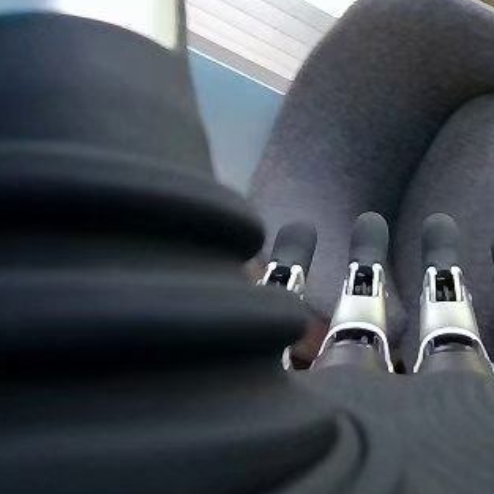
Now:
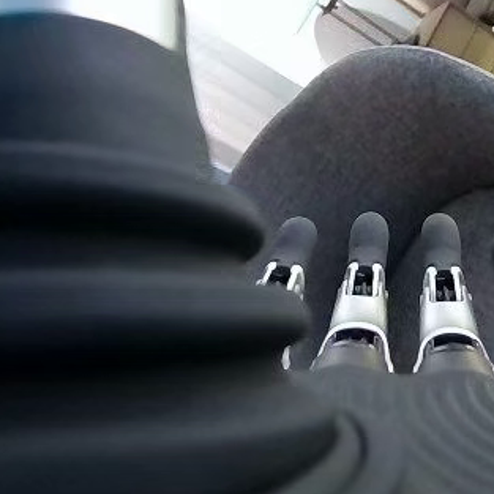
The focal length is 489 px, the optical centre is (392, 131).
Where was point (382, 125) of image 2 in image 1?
[398, 48]
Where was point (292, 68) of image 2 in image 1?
[327, 2]
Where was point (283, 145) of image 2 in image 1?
[322, 70]
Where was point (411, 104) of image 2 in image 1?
[417, 29]
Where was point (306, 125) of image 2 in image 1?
[339, 52]
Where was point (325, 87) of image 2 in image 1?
[352, 20]
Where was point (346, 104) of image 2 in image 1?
[369, 33]
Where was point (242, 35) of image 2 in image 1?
out of view
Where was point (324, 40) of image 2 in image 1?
out of view
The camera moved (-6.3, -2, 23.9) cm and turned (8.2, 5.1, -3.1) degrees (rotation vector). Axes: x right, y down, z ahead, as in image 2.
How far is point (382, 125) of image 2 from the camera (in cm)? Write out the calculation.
Match in image 1: (398, 48)
Lens distortion: small
With the camera's turn undone = (398, 48) rotated by (-8.2, -5.1, 3.1) degrees = (357, 118)
Shift in x = 357 - 382 = -25 px
Pixels from centre = 357 - 392 = -35 px
Depth = (focal length · move right - pixels from centre · move ahead) / shift = (489 · (-6.3) - (-35) · 23.9) / (-25) = (-3080.7 - (-836.5)) / (-25) = -2244.2 / (-25) = 89.8 cm
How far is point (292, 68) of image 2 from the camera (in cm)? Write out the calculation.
Match in image 1: (327, 2)
Lens distortion: small
With the camera's turn undone = (327, 2) rotated by (-8.2, -5.1, 3.1) degrees = (290, 69)
Shift in x = 290 - 292 = -2 px, too small to triangulate
Depth ≈ 208.6 cm
